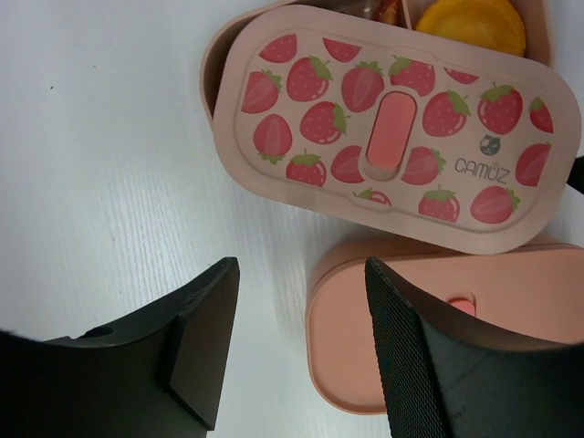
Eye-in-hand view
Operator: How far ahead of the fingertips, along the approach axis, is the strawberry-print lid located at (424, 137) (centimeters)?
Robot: approximately 7.1 cm
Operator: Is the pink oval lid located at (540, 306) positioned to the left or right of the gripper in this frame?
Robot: right
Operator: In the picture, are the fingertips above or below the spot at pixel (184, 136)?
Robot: below
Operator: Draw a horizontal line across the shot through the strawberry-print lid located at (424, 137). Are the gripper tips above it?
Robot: no
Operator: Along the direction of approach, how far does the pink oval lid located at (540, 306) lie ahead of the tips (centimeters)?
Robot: approximately 1.7 cm
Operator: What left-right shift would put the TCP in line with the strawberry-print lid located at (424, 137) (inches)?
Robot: right 2.6 in
